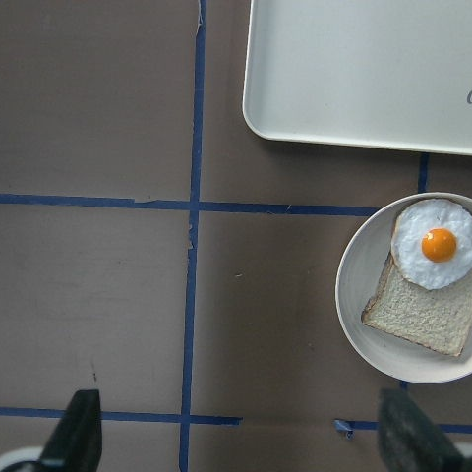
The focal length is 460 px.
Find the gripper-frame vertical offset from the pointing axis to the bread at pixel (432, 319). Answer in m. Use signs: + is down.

0.063

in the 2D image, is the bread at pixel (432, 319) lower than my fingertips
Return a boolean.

False

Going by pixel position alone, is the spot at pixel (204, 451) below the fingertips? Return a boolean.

True

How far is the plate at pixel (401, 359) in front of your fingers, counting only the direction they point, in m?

0.318

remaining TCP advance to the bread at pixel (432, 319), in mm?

313

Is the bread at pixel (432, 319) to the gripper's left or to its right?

right

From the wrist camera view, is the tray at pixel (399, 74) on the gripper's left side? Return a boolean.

False

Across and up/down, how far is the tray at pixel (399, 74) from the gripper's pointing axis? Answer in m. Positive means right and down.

(0.191, -0.190)

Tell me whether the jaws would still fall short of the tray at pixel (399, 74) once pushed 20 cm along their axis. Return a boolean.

True

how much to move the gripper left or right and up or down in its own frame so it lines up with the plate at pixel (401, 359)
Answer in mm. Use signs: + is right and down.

(200, 109)

